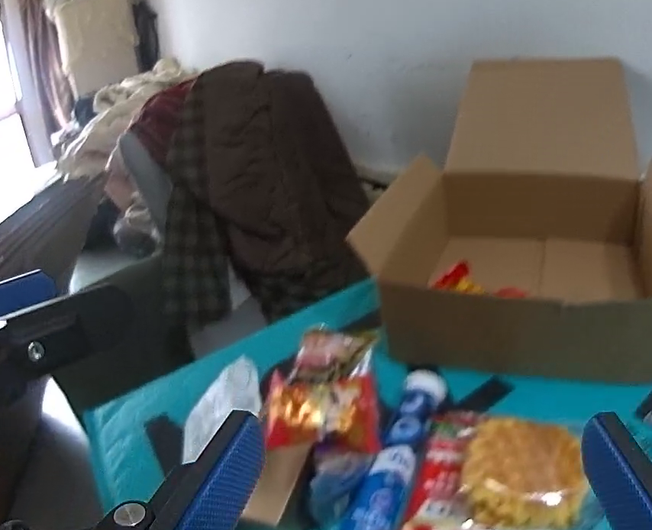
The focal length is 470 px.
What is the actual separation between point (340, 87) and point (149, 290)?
2.279 feet

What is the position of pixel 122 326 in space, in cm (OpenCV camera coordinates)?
(-6.7, 1.9, 14.2)

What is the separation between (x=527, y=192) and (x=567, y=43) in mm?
313

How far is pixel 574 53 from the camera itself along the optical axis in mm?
597

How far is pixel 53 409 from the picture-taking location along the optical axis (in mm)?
1592

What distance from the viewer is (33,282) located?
17.9 centimetres

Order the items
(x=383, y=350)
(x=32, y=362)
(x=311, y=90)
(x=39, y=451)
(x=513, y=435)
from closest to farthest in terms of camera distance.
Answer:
(x=32, y=362)
(x=513, y=435)
(x=383, y=350)
(x=311, y=90)
(x=39, y=451)

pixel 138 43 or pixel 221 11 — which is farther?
pixel 138 43

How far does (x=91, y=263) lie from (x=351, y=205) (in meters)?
1.14

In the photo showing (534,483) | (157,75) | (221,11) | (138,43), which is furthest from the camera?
(138,43)

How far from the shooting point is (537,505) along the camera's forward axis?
0.22 m

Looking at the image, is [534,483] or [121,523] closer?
[121,523]

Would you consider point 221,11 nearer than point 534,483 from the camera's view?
No

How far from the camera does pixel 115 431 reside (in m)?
0.38

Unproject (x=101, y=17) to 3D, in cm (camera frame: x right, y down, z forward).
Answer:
(-149.3, -153.1, 243.5)

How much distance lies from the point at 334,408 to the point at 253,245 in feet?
2.24

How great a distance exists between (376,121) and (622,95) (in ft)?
2.23

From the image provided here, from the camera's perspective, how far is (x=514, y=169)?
496mm

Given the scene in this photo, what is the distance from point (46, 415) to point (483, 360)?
5.986 feet

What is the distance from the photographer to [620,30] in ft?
1.68

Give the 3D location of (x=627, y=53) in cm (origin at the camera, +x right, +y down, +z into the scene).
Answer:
(41.2, -31.4, 52.0)

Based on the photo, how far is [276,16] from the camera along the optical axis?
4.307ft

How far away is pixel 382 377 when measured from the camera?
0.39 m
